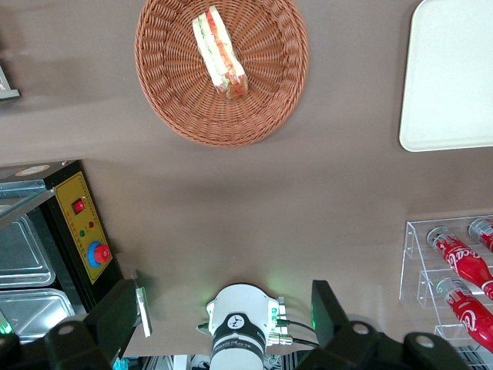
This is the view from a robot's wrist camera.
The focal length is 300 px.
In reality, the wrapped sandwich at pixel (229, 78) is 0.048 m wide.
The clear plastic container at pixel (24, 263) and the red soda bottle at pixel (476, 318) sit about 0.883 m from each other.
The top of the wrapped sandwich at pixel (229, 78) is 0.114 m above the table.
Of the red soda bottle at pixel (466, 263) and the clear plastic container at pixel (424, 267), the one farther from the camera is the clear plastic container.
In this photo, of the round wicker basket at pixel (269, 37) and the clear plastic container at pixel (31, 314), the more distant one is the clear plastic container.
